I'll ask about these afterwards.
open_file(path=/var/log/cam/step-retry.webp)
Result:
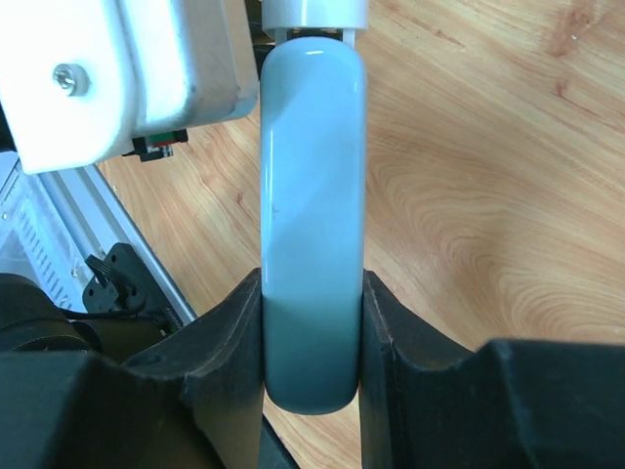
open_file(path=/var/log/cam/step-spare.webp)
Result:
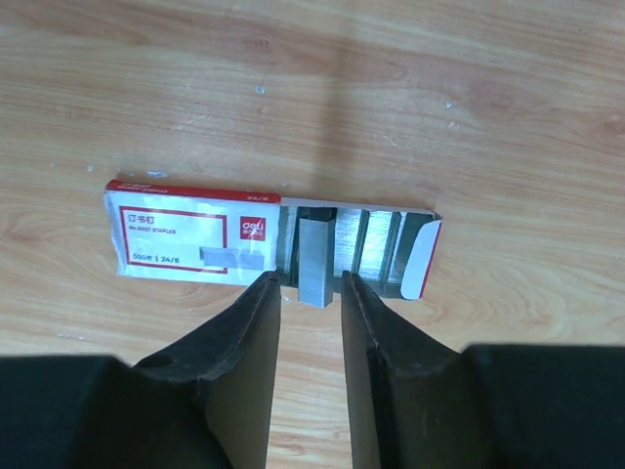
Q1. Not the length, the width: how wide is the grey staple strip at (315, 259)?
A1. Approximately 14 millimetres.

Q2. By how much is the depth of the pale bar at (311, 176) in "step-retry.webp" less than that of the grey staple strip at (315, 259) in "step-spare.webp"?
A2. 54 millimetres.

